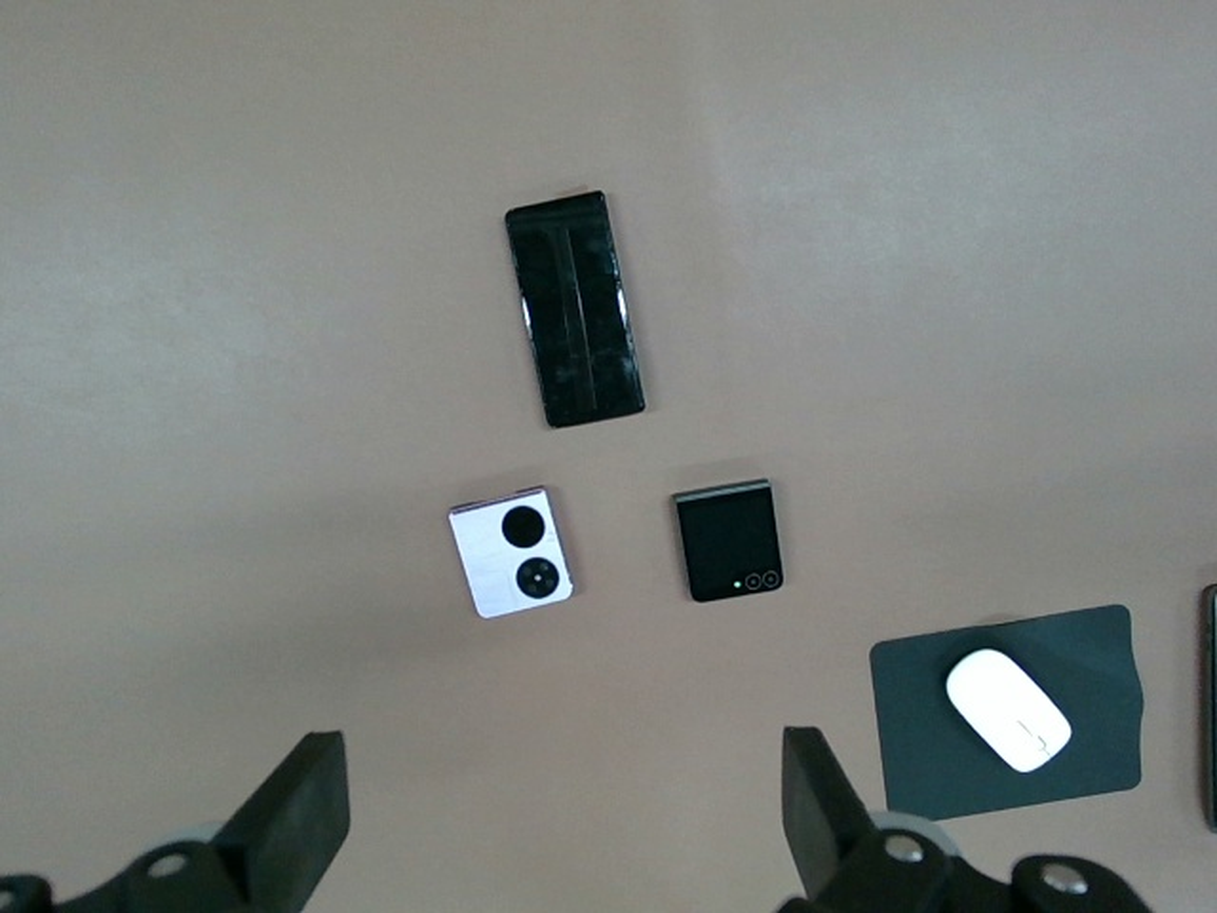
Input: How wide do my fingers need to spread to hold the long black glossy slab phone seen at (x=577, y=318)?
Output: 72 mm
